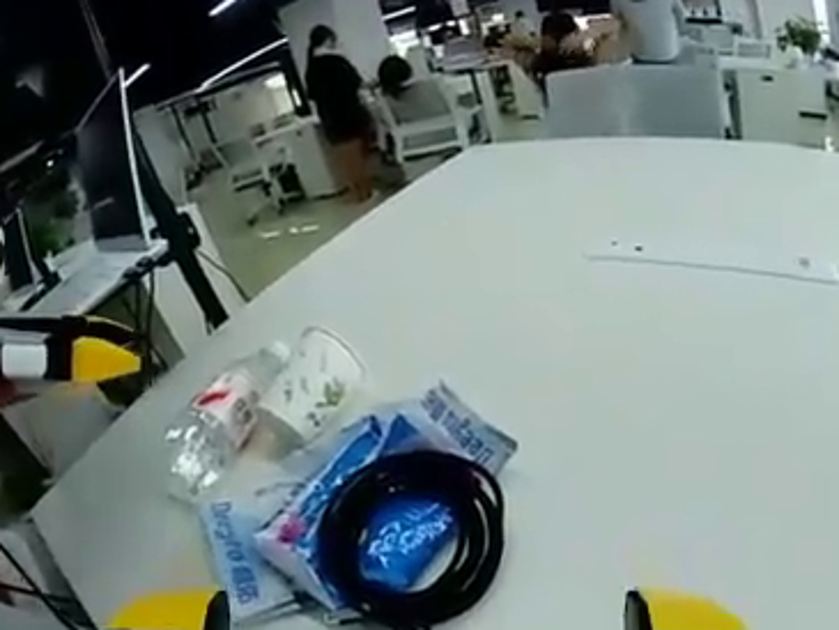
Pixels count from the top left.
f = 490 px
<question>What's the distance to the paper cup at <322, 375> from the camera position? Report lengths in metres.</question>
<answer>around 0.373 m</answer>
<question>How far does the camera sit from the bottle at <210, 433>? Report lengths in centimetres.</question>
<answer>around 38.1 cm</answer>
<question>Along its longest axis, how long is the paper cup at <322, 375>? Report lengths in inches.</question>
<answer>around 3.4 in</answer>
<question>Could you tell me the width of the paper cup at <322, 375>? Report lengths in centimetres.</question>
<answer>around 5.2 cm</answer>
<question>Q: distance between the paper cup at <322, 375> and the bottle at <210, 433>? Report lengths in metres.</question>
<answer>around 0.111 m</answer>
